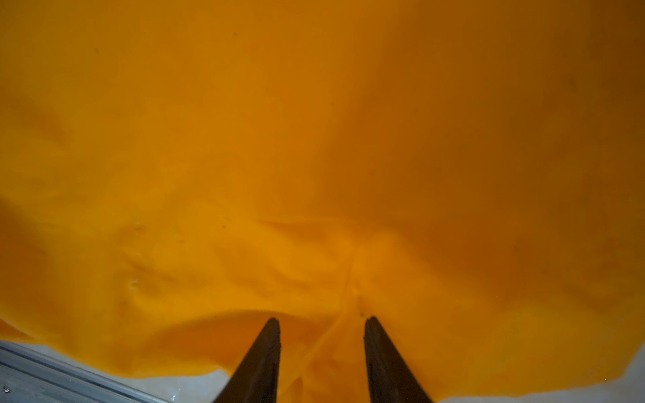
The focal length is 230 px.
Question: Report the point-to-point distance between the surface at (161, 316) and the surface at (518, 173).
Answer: Approx. 21.1 cm.

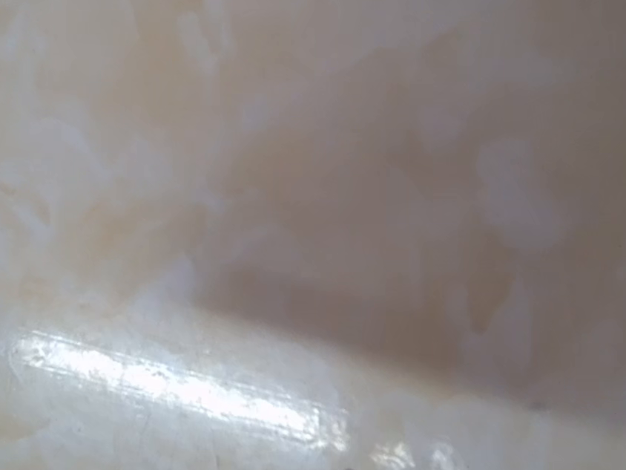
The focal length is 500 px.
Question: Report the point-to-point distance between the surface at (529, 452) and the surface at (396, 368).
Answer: Approx. 3.5 cm.

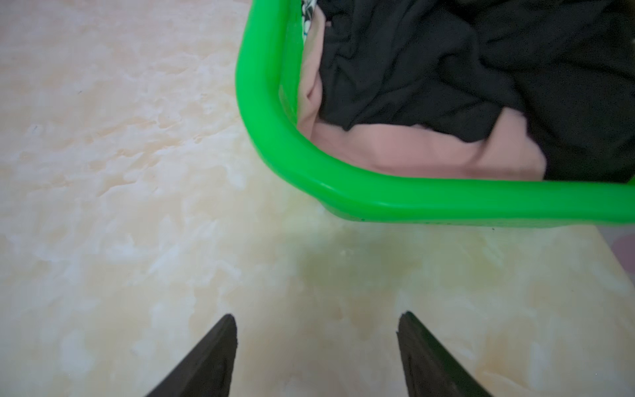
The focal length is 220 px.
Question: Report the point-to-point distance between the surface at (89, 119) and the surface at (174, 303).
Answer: Approx. 18.4 cm.

